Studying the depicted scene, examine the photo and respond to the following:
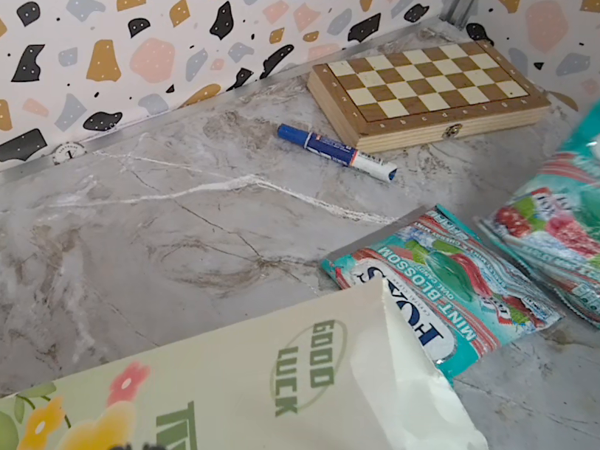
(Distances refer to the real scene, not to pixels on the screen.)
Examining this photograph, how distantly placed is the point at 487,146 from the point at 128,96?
1.359ft

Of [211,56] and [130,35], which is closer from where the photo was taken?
[130,35]

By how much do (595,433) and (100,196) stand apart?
45.2 centimetres

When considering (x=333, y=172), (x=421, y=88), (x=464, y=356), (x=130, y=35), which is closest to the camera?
(x=464, y=356)

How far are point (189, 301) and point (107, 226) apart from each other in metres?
0.110

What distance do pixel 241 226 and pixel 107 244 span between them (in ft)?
0.444

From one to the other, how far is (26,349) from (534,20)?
0.758 meters

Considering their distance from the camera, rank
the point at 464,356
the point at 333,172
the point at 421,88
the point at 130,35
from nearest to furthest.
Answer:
the point at 464,356
the point at 130,35
the point at 333,172
the point at 421,88

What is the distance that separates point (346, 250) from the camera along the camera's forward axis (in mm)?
520

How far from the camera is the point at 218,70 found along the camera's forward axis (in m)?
0.612

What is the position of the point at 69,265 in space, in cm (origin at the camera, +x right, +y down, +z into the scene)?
(-21.4, 3.7, 42.8)

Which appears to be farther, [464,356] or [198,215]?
[198,215]

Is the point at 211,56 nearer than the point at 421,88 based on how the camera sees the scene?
Yes

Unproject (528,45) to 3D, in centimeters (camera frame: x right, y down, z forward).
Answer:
(29.6, -23.6, 80.3)

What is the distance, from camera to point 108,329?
406 mm

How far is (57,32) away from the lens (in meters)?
0.428

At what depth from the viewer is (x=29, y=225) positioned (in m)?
0.437

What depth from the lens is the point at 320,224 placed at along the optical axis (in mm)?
531

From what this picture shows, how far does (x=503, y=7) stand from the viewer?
80.4cm

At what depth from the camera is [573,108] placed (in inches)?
31.48

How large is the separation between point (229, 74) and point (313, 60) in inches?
5.55

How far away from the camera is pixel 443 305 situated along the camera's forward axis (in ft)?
1.533

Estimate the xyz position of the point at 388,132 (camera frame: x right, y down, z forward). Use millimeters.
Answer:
(87, -95, 590)
